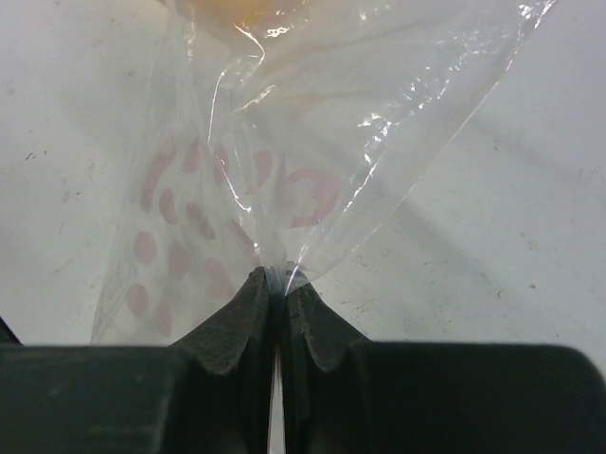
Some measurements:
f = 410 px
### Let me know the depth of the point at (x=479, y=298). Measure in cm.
Looks like 35.3 cm.

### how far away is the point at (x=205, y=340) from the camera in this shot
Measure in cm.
About 8.0 cm from the camera.

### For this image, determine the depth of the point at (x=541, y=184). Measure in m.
0.385 m.

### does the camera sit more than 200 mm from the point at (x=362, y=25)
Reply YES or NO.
YES.

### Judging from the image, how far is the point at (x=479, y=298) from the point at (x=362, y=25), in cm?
29.5 cm

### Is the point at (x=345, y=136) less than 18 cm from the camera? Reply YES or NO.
NO.

